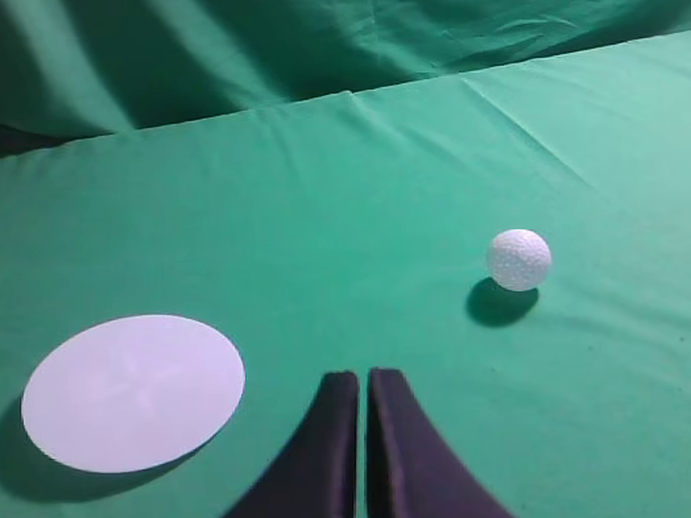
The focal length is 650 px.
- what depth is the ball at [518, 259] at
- That's 0.393 m.
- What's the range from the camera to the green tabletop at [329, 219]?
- Close to 0.513 m.
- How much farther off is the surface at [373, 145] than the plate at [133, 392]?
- The surface at [373, 145] is farther by 0.252 m.
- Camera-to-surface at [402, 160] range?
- Looks like 0.587 m.
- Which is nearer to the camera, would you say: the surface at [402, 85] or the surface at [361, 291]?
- It looks like the surface at [361, 291] is nearer.
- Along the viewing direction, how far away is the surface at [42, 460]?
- It's roughly 0.338 m from the lens.
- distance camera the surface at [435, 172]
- That's 0.562 m.
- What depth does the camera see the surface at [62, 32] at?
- It's about 0.638 m away.
